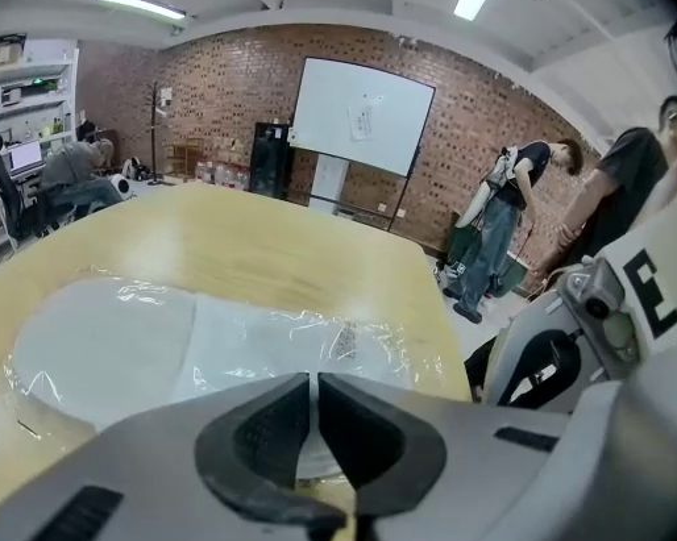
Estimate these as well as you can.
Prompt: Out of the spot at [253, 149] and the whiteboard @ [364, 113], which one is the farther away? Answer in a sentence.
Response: The spot at [253, 149] is farther.

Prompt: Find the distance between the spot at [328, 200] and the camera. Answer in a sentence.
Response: The spot at [328, 200] sits about 2.13 meters away.

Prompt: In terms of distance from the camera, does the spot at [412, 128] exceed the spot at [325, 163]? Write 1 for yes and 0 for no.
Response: 0

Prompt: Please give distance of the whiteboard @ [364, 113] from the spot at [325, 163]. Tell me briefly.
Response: Approximately 0.70 meters.

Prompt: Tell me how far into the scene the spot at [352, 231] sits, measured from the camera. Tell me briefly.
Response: Looks like 0.38 meters.

